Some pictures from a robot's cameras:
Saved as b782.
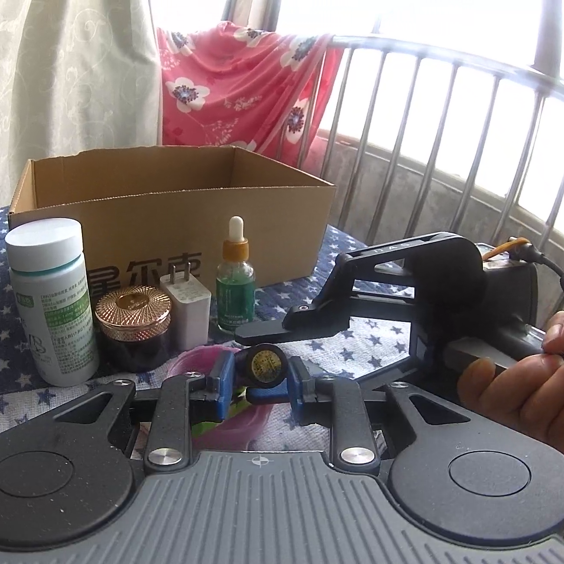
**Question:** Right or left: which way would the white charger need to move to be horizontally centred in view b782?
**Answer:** Right

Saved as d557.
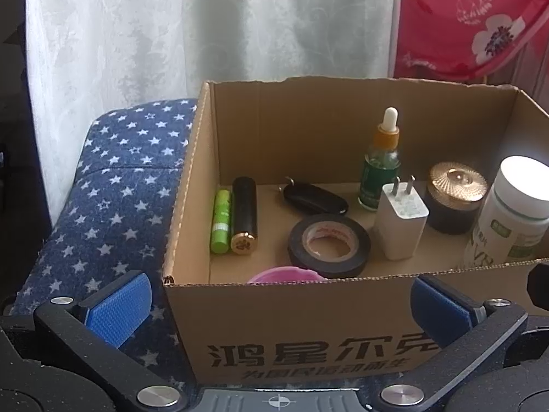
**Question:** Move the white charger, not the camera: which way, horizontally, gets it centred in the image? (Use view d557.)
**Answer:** Left

